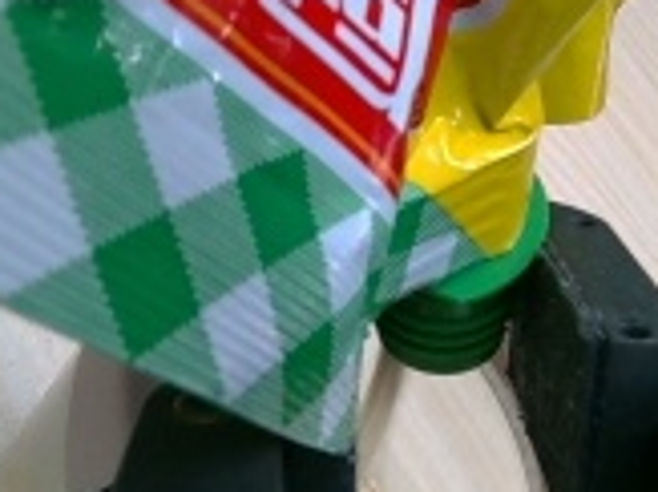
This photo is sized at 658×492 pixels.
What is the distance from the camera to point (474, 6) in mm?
70

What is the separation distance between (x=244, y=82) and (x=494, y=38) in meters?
0.02

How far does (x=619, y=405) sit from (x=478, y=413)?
183 mm

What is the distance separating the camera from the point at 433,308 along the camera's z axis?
0.09 meters

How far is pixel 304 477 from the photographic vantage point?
73 millimetres

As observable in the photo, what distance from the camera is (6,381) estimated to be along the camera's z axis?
18.8 centimetres

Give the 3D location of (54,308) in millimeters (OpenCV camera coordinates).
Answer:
(-18, 4, 58)

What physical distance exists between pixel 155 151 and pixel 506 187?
38 mm

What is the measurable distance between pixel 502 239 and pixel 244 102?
1.51 inches

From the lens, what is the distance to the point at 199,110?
0.189 feet

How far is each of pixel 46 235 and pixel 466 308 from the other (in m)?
0.05

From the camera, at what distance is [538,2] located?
0.07 meters

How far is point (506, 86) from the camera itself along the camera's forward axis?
0.07 meters

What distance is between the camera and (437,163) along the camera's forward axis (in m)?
0.08

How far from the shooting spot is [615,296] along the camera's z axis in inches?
3.21

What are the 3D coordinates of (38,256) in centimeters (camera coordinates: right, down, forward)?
(-1.8, 0.1, 5.7)

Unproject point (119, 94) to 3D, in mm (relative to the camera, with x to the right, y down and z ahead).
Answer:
(-14, -10, 60)
